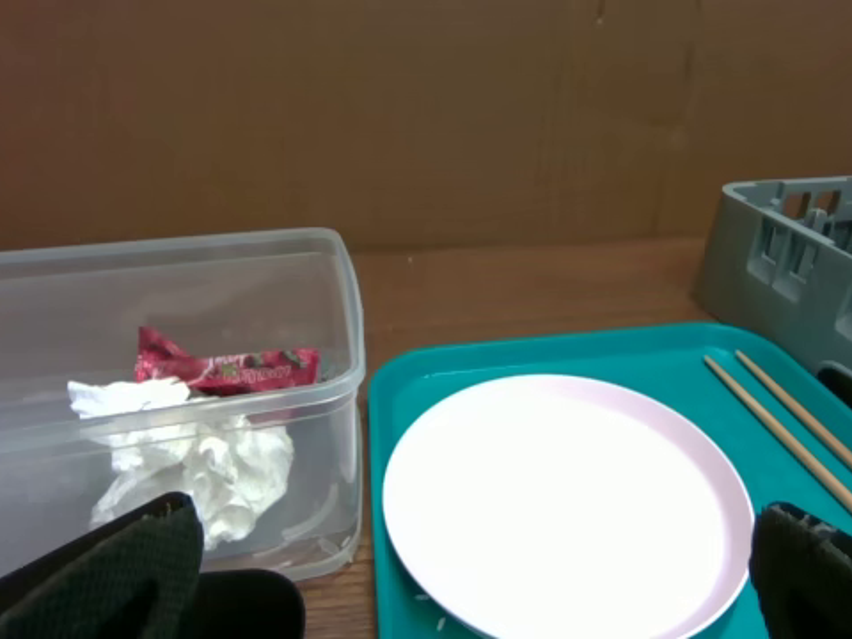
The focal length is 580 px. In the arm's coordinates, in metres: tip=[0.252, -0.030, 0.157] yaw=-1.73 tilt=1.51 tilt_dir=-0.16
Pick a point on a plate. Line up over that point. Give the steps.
Plate: pixel (570, 512)
Where the gripper would land: below the image
Error right in the image ~ 0.054 m
Error up in the image ~ 0.147 m
Image right, in the arm's axes = (cos(yaw), sin(yaw)) = (cos(-1.73), sin(-1.73)) = (-0.159, -0.987)
Image up, in the arm's axes = (-sin(yaw), cos(yaw)) = (0.987, -0.159)
Move = error right * image right + error up * image up = 0.054 * (-0.159, -0.987) + 0.147 * (0.987, -0.159) = (0.137, -0.077) m
Target = tip + move = (0.252, -0.030) + (0.137, -0.077) = (0.389, -0.107) m
Length of the move = sqrt(0.137**2 + (-0.077)**2) = 0.157 m
Lined up already (within 0.02 m)? 0.157 >= 0.02, so no
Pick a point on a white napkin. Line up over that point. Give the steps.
White napkin: pixel (215, 460)
Where the gripper would land: below the image
Error right in the image ~ -0.102 m
Error up in the image ~ 0.107 m
Image right, in the arm's axes = (cos(yaw), sin(yaw)) = (cos(-1.73), sin(-1.73)) = (-0.159, -0.987)
Image up, in the arm's axes = (-sin(yaw), cos(yaw)) = (0.987, -0.159)
Move = error right * image right + error up * image up = -0.102 * (-0.159, -0.987) + 0.107 * (0.987, -0.159) = (0.122, 0.084) m
Target = tip + move = (0.252, -0.030) + (0.122, 0.084) = (0.374, 0.054) m
Length of the move = sqrt(0.122**2 + 0.084**2) = 0.148 m
Lined up already (within 0.02 m)? 0.148 >= 0.02, so no
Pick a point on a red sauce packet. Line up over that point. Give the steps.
Red sauce packet: pixel (222, 375)
Where the gripper would land: below the image
Error right in the image ~ -0.147 m
Error up in the image ~ 0.215 m
Image right, in the arm's axes = (cos(yaw), sin(yaw)) = (cos(-1.73), sin(-1.73)) = (-0.159, -0.987)
Image up, in the arm's axes = (-sin(yaw), cos(yaw)) = (0.987, -0.159)
Move = error right * image right + error up * image up = -0.147 * (-0.159, -0.987) + 0.215 * (0.987, -0.159) = (0.236, 0.111) m
Target = tip + move = (0.252, -0.030) + (0.236, 0.111) = (0.488, 0.081) m
Length of the move = sqrt(0.236**2 + 0.111**2) = 0.261 m
Lined up already (within 0.02 m)? 0.261 >= 0.02, so no
